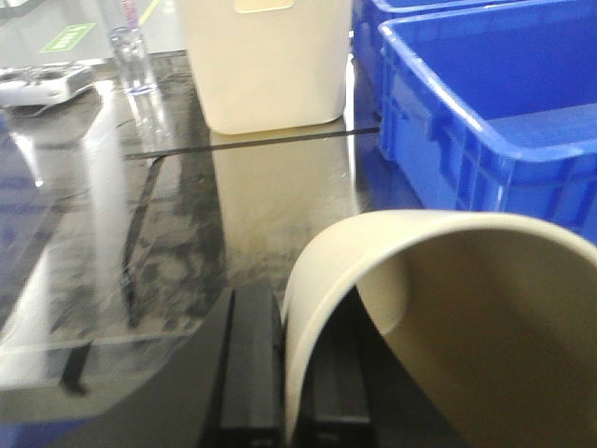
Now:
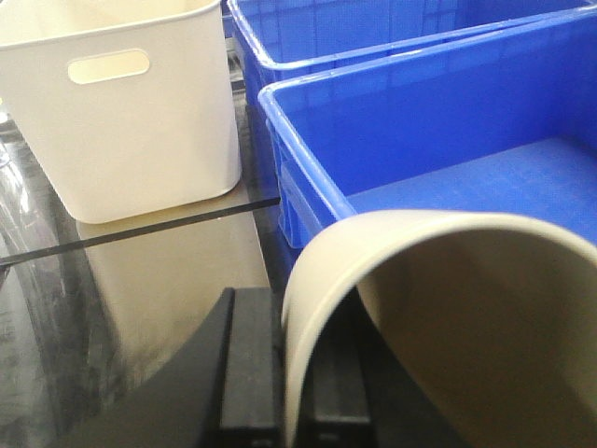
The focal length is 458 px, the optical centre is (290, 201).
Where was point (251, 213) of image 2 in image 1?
[350, 137]
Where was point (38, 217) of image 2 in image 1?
[181, 128]
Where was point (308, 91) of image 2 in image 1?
[419, 28]
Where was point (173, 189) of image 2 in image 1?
[291, 111]
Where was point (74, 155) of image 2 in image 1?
[223, 72]
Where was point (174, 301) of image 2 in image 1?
[291, 190]
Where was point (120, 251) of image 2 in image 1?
[247, 154]
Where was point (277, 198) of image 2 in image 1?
[373, 127]
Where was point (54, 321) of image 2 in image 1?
[201, 193]
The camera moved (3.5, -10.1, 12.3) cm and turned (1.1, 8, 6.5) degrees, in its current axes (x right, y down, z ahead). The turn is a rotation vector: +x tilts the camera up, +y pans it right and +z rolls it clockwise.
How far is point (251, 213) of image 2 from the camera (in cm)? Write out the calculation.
Match in image 1: (350, 137)
Lens distortion: small
With the camera's turn undone = (350, 137) rotated by (-1.1, -8, -6.5) degrees = (279, 144)
Shift in y = 144 - 213 = -69 px
Pixels from centre = 144 - 201 = -57 px
Depth = (focal length * move down - pixels from centre * move ahead) / shift = (458 * (-10.1) - (-57) * 12.3) / (-69) = (-4625.8 - (-701.1)) / (-69) = -3924.7 / (-69) = 56.9 cm
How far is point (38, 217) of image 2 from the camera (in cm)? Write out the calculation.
Match in image 1: (181, 128)
Lens distortion: small
With the camera's turn undone = (181, 128) rotated by (-1.1, -8, -6.5) degrees = (104, 151)
Shift in x = 104 - 38 = 66 px
Pixels from centre = 104 - 290 = -186 px
Depth = (focal length * move right - pixels from centre * move ahead) / shift = (458 * 3.5 - (-186) * 12.3) / 66 = (1603 - (-2287.8)) / 66 = 3890.8 / 66 = 59.0 cm
